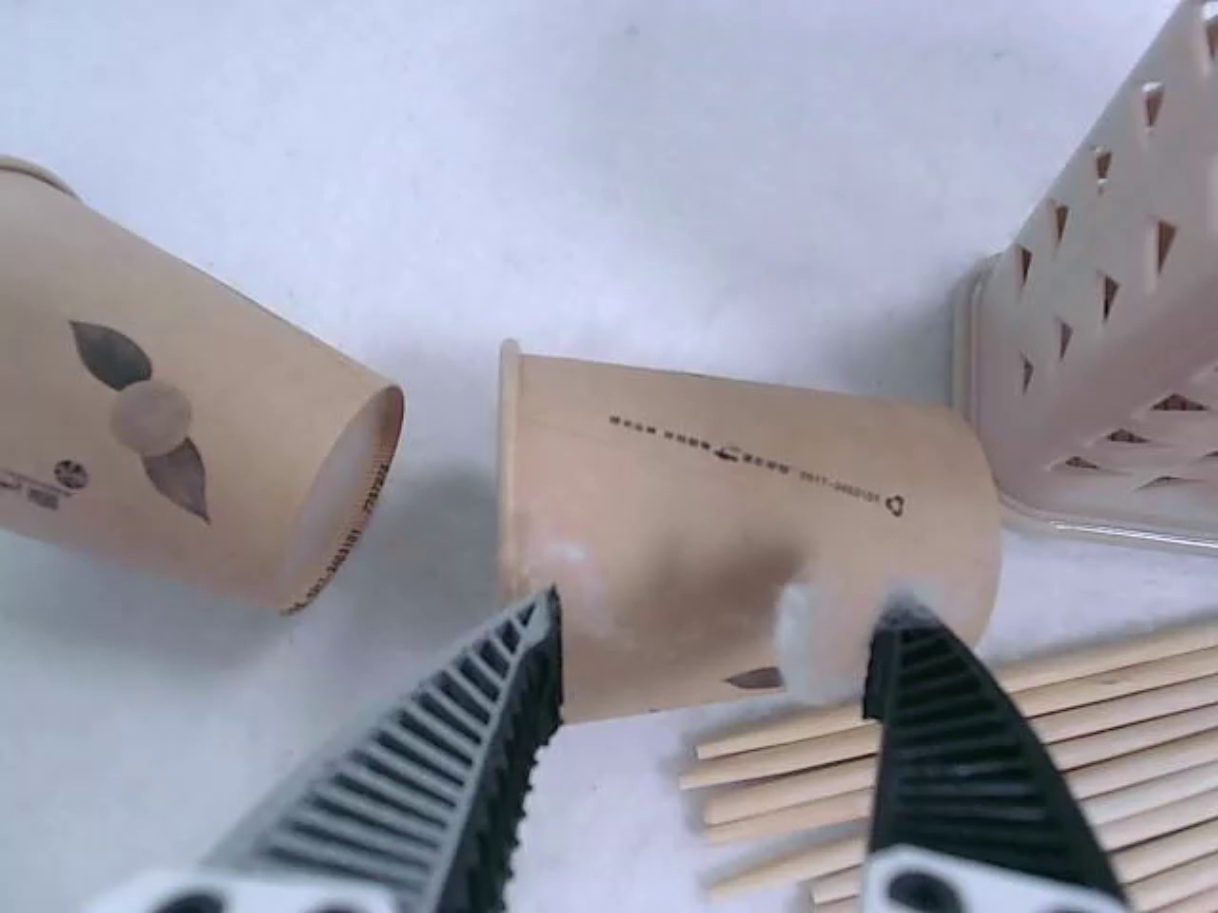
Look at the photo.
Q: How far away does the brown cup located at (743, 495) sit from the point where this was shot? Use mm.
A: ~136mm
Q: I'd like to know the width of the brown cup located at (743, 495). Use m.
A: ~0.054m
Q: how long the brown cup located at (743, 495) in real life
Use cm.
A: ~8.3cm
